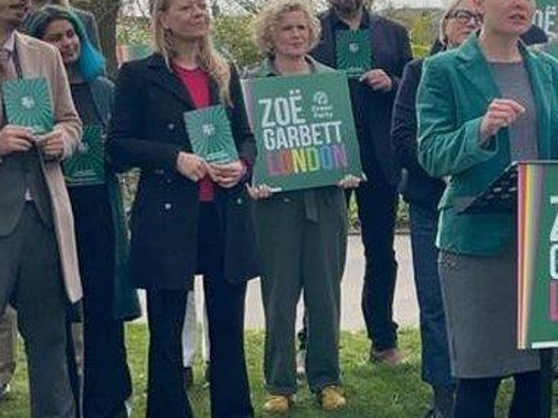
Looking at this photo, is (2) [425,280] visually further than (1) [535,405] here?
Yes

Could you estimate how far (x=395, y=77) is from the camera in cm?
760

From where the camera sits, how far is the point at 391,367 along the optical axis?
8.21m

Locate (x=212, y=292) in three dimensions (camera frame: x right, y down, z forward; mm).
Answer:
(-316, 397, 6293)

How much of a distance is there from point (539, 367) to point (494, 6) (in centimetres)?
132

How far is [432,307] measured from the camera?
6.86 meters

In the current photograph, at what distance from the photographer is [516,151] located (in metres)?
4.72

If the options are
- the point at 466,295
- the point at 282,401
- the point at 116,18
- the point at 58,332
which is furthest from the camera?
the point at 116,18

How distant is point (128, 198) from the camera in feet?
43.0

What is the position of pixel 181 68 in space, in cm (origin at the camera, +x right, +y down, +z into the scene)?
(-46, -67, 630)

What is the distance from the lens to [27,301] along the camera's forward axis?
598 centimetres

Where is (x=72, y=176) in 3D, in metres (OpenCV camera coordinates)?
(-1.00, -0.16, 6.42)

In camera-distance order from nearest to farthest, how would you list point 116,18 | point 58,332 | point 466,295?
point 466,295
point 58,332
point 116,18

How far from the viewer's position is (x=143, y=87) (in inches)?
244

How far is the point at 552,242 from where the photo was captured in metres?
4.25

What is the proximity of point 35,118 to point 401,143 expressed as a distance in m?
1.79

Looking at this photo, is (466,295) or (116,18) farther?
(116,18)

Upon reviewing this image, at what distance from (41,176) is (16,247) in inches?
13.0

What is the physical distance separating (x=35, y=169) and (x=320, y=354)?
2.17 meters

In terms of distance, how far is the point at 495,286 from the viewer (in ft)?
15.5

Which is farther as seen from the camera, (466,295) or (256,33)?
(256,33)

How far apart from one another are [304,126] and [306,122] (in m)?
0.02

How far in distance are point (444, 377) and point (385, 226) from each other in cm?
144
